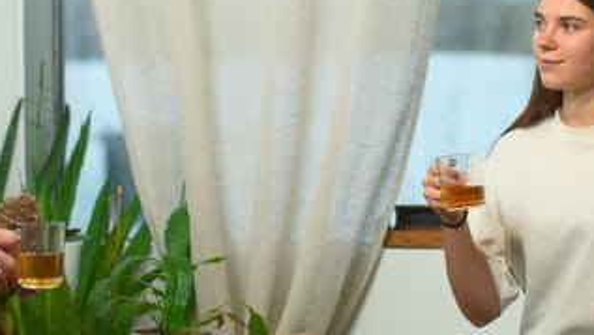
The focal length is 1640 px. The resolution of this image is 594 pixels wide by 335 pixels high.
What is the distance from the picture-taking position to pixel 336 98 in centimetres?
365

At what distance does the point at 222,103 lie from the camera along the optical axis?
3836 millimetres

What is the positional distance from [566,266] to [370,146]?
0.74 metres

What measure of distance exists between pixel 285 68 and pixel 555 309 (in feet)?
3.22

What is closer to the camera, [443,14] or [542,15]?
[542,15]

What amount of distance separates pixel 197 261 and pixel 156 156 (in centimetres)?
28

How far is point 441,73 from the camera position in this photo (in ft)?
12.4

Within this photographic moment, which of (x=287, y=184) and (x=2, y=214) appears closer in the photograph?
(x=2, y=214)

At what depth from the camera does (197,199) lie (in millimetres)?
3811

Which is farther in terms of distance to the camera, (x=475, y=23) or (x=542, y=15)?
(x=475, y=23)

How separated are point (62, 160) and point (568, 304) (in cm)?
161

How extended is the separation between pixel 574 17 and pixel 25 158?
1.73 m

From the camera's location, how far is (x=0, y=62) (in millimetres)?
4182

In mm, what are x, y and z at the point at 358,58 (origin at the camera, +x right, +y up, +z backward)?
(136, 239, -3622)

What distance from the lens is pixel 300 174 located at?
3.74 m

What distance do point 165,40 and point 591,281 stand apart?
134 centimetres

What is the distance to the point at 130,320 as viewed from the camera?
12.3ft

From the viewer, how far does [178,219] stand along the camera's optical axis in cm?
379

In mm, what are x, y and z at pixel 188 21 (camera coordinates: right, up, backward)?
(-251, 338, -3803)

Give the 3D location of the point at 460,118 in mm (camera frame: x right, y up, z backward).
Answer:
(371, 111, -3749)

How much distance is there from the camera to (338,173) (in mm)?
3667
